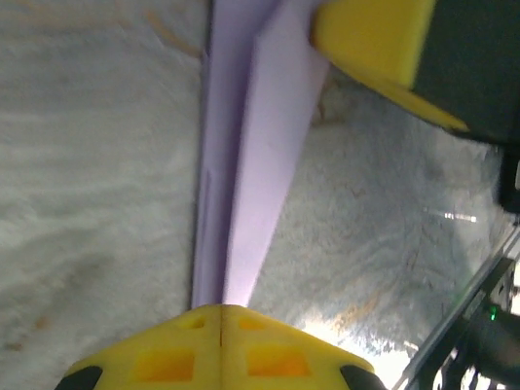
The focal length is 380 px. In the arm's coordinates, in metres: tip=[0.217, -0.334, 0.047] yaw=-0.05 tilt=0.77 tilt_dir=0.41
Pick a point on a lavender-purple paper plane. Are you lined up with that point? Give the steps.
Lavender-purple paper plane: pixel (265, 73)
Going straight down, the gripper lands at: (149, 286)
Gap right in the picture: about 0.046 m
Gap up in the picture: about 0.067 m
Picture right, in the arm's axes = (cos(yaw), sin(yaw)) = (cos(-0.05), sin(-0.05)) = (0.999, -0.050)
Picture up, in the arm's axes = (-sin(yaw), cos(yaw)) = (0.050, 0.999)
Move = gap right * picture right + gap up * picture up = 0.046 * (0.999, -0.050) + 0.067 * (0.050, 0.999) = (0.049, 0.065) m
New position = tip + move = (0.217, -0.334) + (0.049, 0.065) = (0.266, -0.269) m
Length of the move = sqrt(0.049^2 + 0.065^2) = 0.081 m
Lined up (within 0.02 m)? 0.081 >= 0.02, so no
